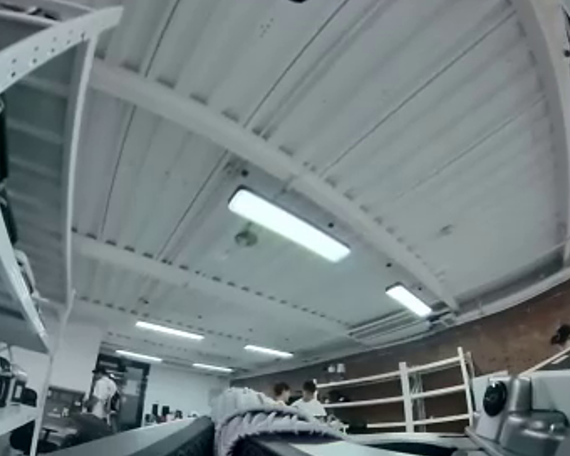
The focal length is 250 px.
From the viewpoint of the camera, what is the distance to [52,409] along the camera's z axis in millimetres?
2500

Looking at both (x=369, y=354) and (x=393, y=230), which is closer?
(x=393, y=230)

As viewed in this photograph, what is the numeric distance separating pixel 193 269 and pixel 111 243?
3.509 feet

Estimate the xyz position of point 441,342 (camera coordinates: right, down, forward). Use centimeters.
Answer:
(283.2, 180.3, 397.4)

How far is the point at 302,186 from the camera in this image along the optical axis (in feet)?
6.490

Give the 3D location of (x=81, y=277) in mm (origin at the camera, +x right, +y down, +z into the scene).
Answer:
(-2957, 590, 2891)

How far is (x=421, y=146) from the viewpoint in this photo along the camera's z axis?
1977 millimetres

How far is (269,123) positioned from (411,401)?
4380mm

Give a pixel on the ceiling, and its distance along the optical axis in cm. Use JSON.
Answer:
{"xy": [265, 123], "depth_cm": 178.8}

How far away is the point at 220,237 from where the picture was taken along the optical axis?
2612mm

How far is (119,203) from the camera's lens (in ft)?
6.877

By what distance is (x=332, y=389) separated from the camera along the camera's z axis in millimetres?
4556

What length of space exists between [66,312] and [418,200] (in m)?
3.178

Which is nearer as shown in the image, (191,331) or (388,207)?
(388,207)

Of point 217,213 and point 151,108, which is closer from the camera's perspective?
point 151,108

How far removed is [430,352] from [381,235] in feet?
9.738

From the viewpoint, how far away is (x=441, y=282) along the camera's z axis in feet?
11.693

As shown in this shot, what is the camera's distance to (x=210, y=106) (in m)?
1.638
